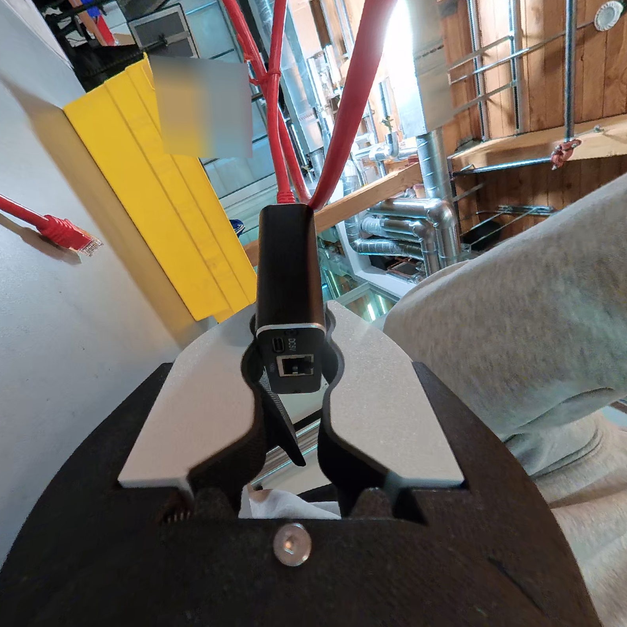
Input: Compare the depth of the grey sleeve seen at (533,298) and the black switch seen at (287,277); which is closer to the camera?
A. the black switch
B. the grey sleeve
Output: A. the black switch
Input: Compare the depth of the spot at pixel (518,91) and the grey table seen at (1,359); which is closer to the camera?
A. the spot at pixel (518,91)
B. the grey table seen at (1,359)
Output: B. the grey table seen at (1,359)
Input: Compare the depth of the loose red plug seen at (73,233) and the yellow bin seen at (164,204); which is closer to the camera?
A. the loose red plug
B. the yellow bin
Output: A. the loose red plug
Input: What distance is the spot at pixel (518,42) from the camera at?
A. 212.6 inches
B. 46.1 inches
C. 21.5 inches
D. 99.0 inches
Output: D. 99.0 inches
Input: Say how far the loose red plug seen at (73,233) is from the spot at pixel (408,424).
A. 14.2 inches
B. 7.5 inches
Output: B. 7.5 inches
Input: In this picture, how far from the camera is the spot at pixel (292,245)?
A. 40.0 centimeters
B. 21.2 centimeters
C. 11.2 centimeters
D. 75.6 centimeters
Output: C. 11.2 centimeters
